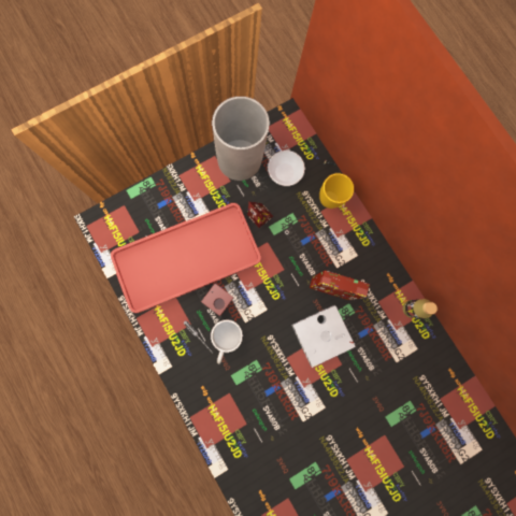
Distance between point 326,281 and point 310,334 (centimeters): 18.5 centimetres
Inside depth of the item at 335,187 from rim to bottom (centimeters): 9.7 centimetres
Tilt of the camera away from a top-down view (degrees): 10 deg
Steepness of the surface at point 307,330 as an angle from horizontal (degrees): 0 deg
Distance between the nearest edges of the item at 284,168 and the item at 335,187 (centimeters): 6.5 centimetres
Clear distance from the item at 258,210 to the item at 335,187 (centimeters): 14.3 centimetres
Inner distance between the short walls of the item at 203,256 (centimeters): 37.8 centimetres
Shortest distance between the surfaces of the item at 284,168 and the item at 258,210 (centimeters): 7.2 centimetres
